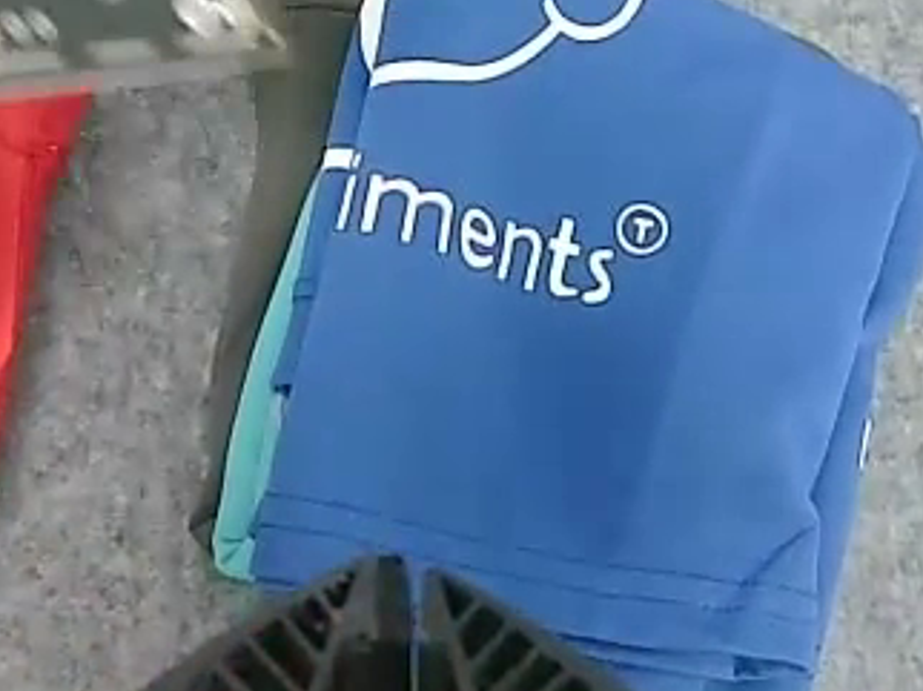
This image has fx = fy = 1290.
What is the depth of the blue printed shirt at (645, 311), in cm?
30.2
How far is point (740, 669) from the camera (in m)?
0.298
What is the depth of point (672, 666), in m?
0.294
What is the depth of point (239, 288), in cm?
32.0
